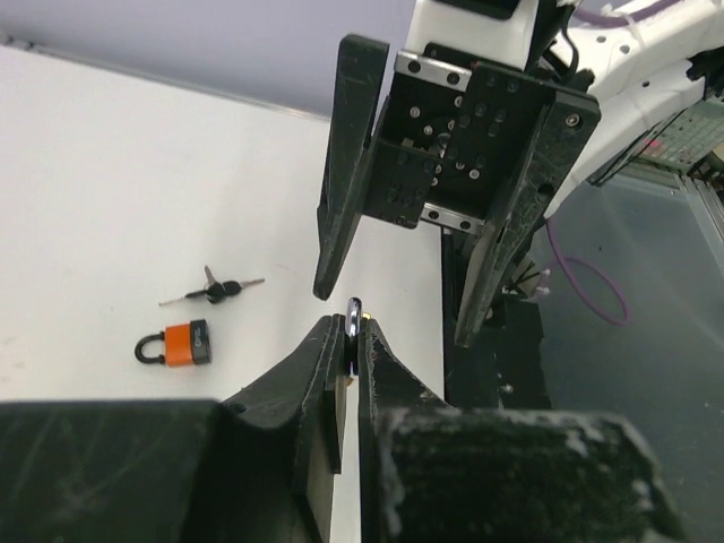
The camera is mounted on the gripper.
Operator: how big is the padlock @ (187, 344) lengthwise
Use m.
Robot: 0.077 metres.
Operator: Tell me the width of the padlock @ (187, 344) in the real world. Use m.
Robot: 0.041 metres.
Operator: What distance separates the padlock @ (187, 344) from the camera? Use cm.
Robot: 45.5 centimetres.
